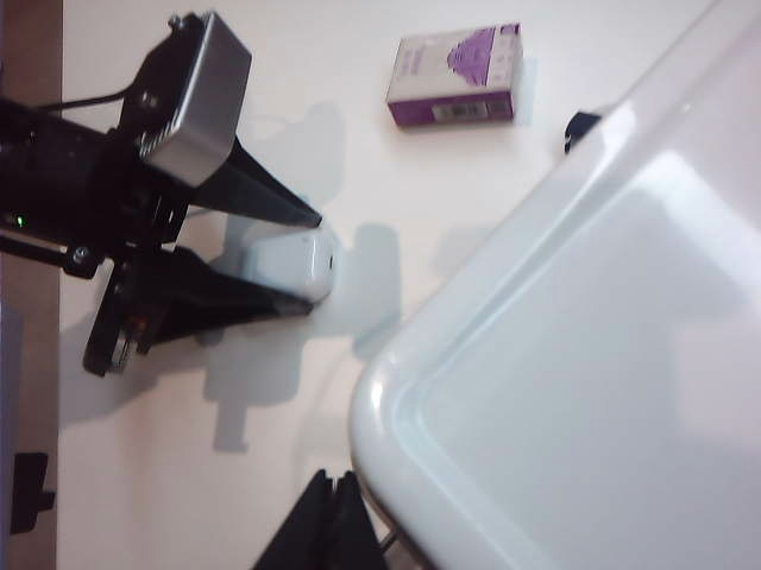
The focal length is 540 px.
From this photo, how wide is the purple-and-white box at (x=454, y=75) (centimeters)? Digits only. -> 7.6
